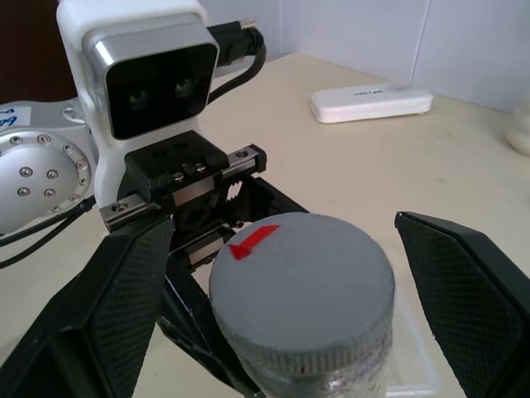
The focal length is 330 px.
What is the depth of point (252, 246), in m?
0.091
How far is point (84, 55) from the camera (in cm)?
10.6
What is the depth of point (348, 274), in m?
0.080
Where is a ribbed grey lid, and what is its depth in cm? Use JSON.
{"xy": [304, 306], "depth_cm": 7.4}
